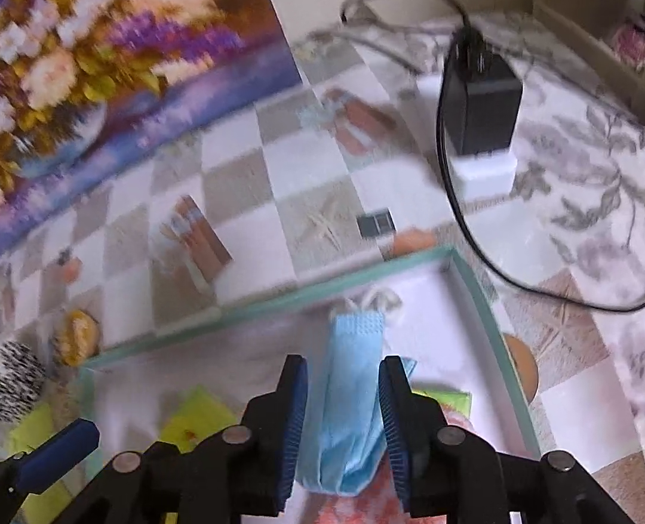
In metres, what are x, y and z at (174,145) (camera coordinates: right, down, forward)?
(-0.165, -0.129, 0.369)

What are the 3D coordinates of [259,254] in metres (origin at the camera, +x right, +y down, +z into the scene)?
(-0.048, -0.006, 0.275)

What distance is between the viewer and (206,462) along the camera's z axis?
65mm

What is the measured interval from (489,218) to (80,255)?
0.396 meters

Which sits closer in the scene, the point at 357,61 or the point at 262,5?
the point at 262,5

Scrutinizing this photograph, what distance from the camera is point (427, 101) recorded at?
0.882ft

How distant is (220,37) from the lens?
301 millimetres

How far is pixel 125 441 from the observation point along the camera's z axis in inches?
9.30

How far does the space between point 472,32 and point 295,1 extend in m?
0.293

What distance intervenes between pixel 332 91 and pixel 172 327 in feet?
0.868

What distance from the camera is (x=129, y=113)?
1.097 ft

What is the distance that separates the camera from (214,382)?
23.9cm

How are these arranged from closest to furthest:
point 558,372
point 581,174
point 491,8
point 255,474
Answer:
point 255,474 → point 558,372 → point 581,174 → point 491,8

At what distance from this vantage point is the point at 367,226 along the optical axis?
0.865 ft

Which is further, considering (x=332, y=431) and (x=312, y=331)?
(x=312, y=331)

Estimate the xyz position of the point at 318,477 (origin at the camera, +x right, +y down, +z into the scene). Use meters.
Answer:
(-0.003, 0.096, 0.145)

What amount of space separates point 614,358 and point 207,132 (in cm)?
41.3

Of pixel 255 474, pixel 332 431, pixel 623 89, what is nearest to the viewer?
pixel 255 474

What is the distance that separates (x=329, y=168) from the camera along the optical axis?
293 millimetres

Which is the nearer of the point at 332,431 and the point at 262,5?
the point at 332,431

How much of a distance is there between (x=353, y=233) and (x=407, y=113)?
12.8cm

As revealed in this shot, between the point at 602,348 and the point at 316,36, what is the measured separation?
43.9cm

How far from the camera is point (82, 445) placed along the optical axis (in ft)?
0.467
